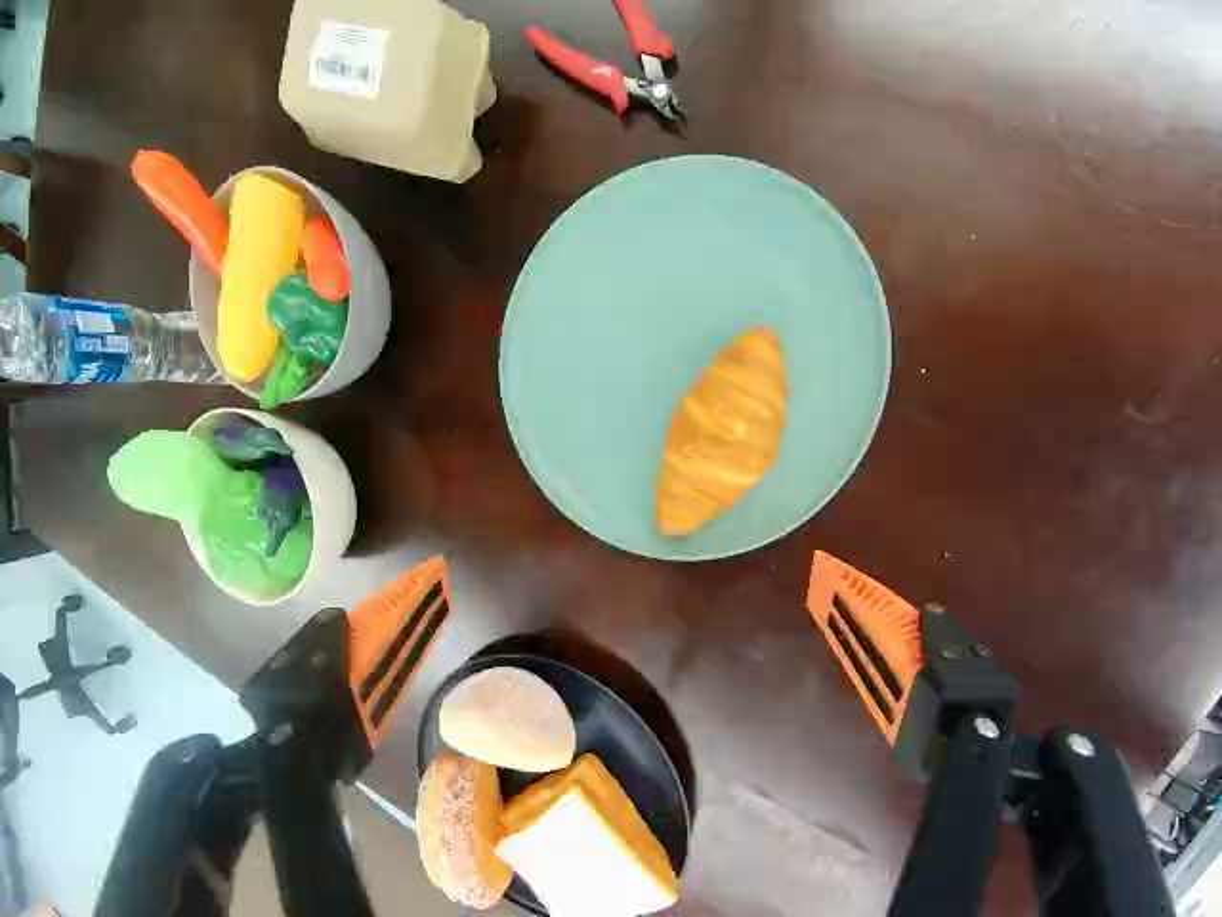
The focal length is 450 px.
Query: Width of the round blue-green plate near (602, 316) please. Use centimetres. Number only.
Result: 25.7
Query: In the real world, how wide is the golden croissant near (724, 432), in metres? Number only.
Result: 0.066
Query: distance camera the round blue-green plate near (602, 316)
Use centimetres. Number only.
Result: 31.6
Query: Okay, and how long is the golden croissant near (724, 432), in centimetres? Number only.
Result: 12.2
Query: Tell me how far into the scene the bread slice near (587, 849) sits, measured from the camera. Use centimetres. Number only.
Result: 34.5
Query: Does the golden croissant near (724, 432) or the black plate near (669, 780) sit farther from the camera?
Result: black plate
